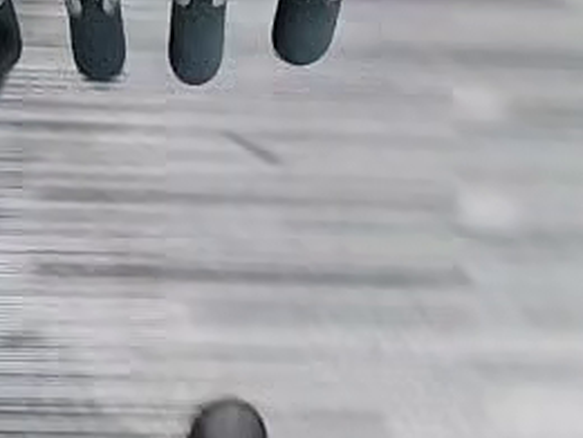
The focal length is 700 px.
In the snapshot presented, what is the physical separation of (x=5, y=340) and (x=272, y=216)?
257mm

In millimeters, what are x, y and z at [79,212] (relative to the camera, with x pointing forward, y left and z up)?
(597, 184, 7)

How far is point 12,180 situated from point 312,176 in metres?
0.271

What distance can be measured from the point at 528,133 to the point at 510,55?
8.2 cm

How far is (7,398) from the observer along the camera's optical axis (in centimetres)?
54.2

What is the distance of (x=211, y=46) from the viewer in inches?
7.76

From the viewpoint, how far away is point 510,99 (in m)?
0.736

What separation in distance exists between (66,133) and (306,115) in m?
0.224

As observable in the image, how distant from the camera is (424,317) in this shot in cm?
65.1

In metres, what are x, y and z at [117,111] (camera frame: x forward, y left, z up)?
(0.632, 0.158, 0.100)

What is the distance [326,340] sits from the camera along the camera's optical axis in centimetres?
62.4

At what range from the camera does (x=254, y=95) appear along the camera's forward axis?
67.1 cm

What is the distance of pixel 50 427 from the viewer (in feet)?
1.787

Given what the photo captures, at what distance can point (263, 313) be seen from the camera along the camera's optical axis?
616 millimetres

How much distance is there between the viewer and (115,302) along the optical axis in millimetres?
585

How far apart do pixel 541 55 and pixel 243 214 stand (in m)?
0.340

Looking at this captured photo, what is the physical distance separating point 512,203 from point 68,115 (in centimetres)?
41.2

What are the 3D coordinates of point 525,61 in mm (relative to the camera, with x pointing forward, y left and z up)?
(754, -217, 151)
